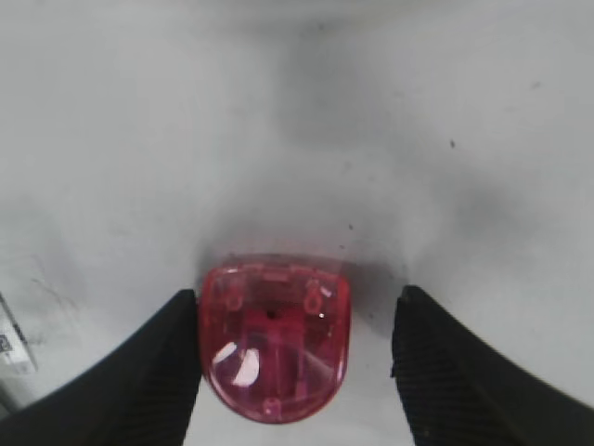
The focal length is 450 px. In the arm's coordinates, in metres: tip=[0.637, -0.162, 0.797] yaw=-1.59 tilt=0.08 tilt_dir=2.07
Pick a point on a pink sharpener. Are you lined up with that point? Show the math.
Pink sharpener: pixel (275, 336)
Going straight down, the gripper lands at: (294, 301)
Gap right in the picture ≈ -0.005 m
Gap up in the picture ≈ 0.000 m
Picture right, in the arm's axes = (cos(yaw), sin(yaw)) = (cos(-1.59), sin(-1.59)) = (-0.019, -1.000)
Picture up, in the arm's axes = (-sin(yaw), cos(yaw)) = (1.000, -0.019)
Move = gap right · picture right + gap up · picture up = -0.005 · (-0.019, -1.000) + 0.000 · (1.000, -0.019) = (0.000, 0.005) m
Goal = tip + move = (0.637, -0.162) + (0.000, 0.005) = (0.637, -0.157) m
Distance to move = √(0.000² + 0.005²) = 0.005 m
Lined up (within 0.02 m)? 0.005 < 0.02, so yes
